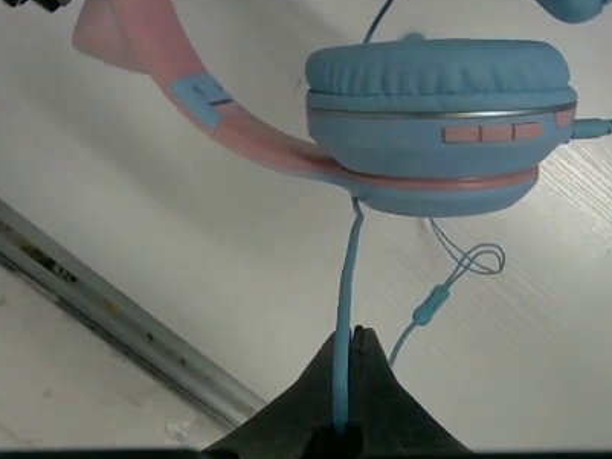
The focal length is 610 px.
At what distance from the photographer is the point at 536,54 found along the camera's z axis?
0.17 m

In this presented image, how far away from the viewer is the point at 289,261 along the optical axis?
0.42 m

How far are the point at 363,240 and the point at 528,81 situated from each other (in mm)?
255

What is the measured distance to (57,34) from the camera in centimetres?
42.0

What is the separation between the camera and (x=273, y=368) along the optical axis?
427mm

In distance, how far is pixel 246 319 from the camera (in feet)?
1.40

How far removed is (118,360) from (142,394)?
1.13 inches

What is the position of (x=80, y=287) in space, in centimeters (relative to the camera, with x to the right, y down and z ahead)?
(-15.3, 4.0, 43.0)

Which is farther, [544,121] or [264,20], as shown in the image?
[264,20]

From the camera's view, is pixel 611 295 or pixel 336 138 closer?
pixel 336 138

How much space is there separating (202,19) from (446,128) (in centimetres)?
28.7

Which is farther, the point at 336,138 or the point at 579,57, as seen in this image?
the point at 579,57

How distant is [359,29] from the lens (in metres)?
0.41

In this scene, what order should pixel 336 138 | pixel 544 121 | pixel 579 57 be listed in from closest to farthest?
pixel 544 121 < pixel 336 138 < pixel 579 57

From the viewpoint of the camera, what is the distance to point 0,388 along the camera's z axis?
1.415 ft

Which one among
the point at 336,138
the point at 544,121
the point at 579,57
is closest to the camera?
the point at 544,121

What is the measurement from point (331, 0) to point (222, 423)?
0.30m

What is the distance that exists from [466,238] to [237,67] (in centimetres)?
19.5

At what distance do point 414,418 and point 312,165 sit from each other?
13.2 cm

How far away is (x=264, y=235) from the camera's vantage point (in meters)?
0.42

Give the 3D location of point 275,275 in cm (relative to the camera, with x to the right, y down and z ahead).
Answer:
(-2.0, 3.2, 42.4)

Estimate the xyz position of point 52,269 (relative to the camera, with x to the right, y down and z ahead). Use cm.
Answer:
(-17.1, 2.8, 43.0)

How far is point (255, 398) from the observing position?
428 millimetres
